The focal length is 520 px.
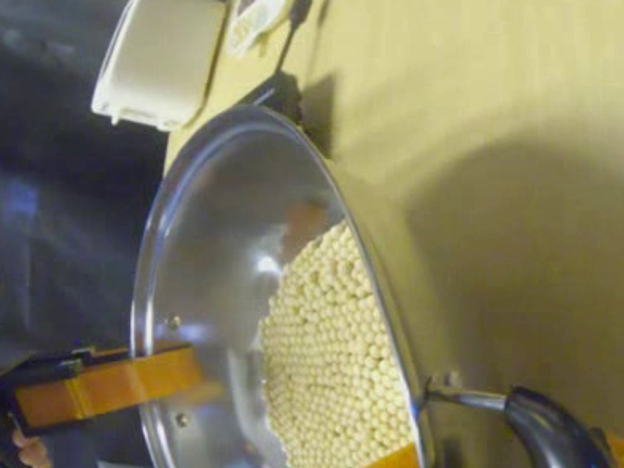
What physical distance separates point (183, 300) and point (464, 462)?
24.9 centimetres

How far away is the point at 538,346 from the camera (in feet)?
0.542

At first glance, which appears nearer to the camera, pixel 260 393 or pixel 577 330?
pixel 577 330

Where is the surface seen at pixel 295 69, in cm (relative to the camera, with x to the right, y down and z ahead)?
(-1.9, -13.0, 34.9)

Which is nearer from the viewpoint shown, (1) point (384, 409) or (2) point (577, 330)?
(2) point (577, 330)

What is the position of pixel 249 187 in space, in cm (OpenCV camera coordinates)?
(-3.4, -2.7, 26.7)

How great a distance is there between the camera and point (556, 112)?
0.551ft

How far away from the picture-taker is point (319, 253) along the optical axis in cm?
28.0

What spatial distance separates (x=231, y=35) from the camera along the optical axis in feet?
1.573

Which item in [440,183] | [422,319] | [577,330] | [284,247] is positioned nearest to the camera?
[422,319]

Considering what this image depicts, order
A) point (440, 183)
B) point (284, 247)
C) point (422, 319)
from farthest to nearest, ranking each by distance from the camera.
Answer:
1. point (284, 247)
2. point (440, 183)
3. point (422, 319)

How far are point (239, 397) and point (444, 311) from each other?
239 mm

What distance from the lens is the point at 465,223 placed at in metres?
0.200

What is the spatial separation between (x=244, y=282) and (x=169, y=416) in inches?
4.71

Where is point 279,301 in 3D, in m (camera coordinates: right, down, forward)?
(-0.021, 0.045, 0.310)

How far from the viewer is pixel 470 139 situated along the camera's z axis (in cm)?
20.3

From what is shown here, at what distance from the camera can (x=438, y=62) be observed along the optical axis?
0.226m

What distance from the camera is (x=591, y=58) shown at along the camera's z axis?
15.6 cm

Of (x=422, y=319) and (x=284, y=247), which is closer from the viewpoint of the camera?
(x=422, y=319)

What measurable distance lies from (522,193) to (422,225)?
0.180 ft

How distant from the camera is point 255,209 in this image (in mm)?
280

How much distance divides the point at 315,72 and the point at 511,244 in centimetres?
20.4

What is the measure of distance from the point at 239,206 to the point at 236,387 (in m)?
0.140
